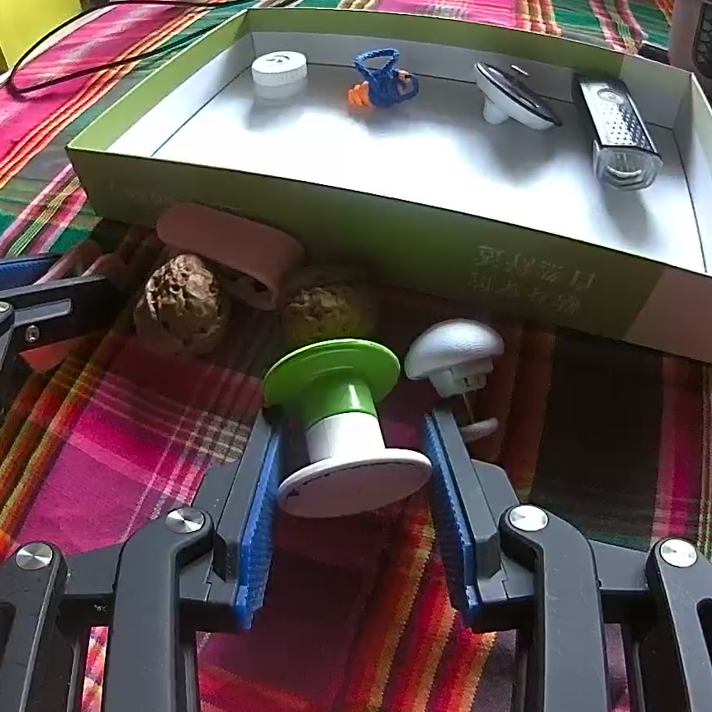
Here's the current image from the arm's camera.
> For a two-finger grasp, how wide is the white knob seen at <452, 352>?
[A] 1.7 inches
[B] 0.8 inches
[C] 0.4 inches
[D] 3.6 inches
[B] 0.8 inches
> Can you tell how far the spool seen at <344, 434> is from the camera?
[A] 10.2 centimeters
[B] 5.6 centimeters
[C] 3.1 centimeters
[A] 10.2 centimeters
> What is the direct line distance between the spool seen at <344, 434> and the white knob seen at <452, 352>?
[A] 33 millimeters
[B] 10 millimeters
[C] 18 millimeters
[A] 33 millimeters
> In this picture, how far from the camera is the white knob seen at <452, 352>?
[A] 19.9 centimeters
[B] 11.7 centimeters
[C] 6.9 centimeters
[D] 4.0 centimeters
[B] 11.7 centimeters
